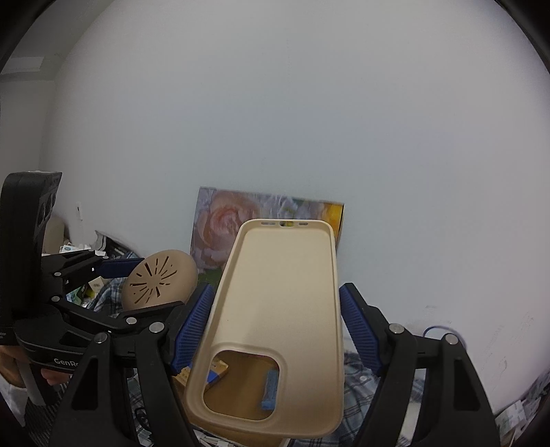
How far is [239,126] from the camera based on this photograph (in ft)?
1.266

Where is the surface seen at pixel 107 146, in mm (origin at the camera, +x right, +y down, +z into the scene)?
(-605, -302, 548)

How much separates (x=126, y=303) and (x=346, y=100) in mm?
426

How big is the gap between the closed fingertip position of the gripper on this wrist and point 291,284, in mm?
10

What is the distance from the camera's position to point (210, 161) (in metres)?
0.422

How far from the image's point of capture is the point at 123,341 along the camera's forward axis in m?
0.066

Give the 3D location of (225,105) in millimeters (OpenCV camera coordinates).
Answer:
(-102, -263, 384)

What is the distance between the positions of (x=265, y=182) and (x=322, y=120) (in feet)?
0.521

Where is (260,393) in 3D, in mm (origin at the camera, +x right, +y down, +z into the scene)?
(-22, 266, 267)

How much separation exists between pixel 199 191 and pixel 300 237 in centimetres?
33.7

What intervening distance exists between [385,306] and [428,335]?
118 millimetres

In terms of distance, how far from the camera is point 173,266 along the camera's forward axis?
0.548 feet

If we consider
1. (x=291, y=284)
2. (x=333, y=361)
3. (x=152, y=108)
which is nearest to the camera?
(x=333, y=361)

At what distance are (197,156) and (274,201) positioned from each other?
0.213 metres

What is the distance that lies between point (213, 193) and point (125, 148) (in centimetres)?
39.6

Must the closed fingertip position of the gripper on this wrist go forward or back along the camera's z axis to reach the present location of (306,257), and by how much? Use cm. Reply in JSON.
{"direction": "forward", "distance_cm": 1.9}

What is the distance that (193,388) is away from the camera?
77mm

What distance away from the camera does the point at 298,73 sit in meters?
0.324

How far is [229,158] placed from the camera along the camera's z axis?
40.7cm

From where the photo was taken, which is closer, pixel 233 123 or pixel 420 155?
pixel 420 155

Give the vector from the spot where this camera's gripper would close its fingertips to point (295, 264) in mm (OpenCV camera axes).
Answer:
(13, -12, 14)

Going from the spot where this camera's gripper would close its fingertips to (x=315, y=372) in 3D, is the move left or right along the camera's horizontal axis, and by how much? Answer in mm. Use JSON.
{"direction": "right", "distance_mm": 20}

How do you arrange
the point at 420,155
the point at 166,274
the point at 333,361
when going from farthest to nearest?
1. the point at 420,155
2. the point at 166,274
3. the point at 333,361

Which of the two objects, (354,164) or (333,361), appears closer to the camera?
(333,361)

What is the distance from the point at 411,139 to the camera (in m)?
0.292

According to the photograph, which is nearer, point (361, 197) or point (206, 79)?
point (361, 197)

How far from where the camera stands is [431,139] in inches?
10.91
